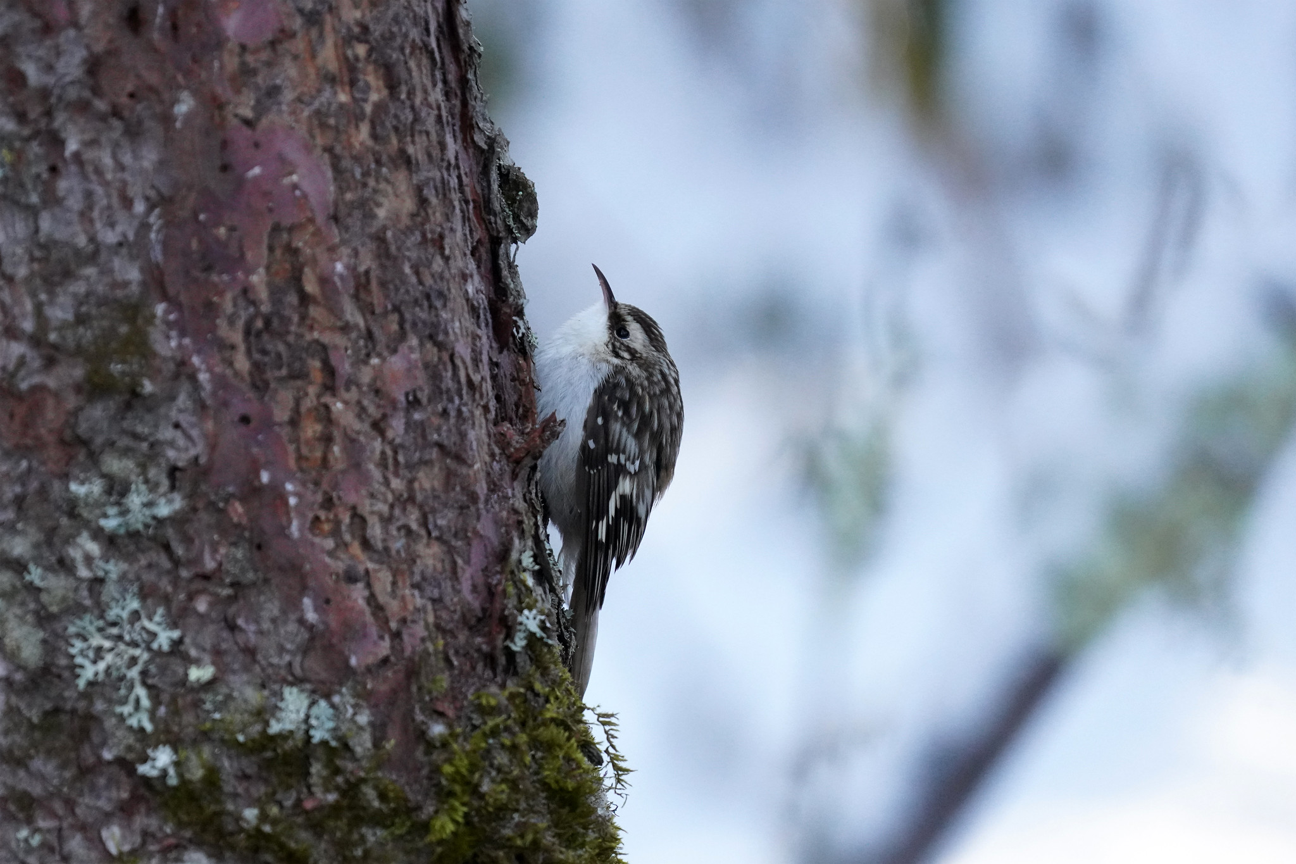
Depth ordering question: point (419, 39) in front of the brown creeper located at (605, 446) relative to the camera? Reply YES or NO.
YES.

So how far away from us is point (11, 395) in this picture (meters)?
0.287 m.

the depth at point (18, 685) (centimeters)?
28.7 cm.

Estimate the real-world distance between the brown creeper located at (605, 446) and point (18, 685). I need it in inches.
8.3 in.

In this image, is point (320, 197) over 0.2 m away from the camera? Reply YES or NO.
YES.

